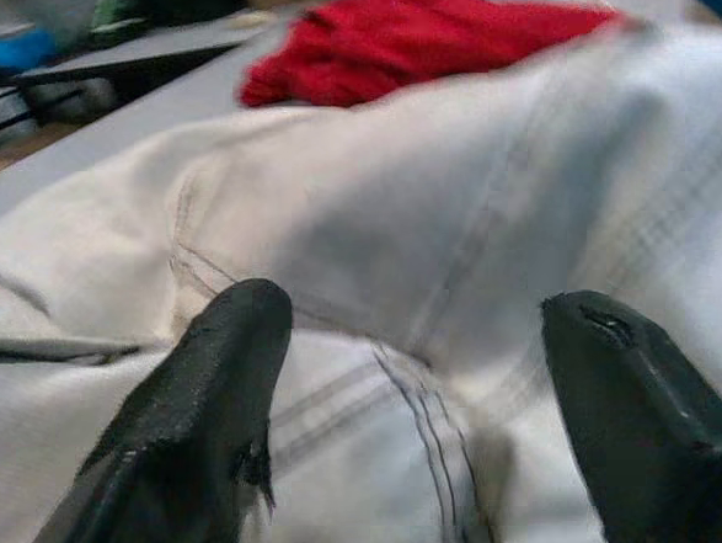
Query: what is distance of the jeans near column 443, row 221 to the camera
In millimetres, please. Answer in a sentence. (Use missing if it's out of view.)
Result: Its depth is about 120 millimeters.
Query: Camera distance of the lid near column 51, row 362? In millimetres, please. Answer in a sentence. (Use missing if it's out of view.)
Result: missing
Query: Estimate how far from the lens the point at column 693, row 97 is. In millimetres, please. Tell me briefly.
Result: Approximately 112 millimeters.
Query: Estimate the camera's range to the point at column 174, row 261. In millimetres, please. Tell me briefly.
Result: Roughly 159 millimeters from the viewpoint.
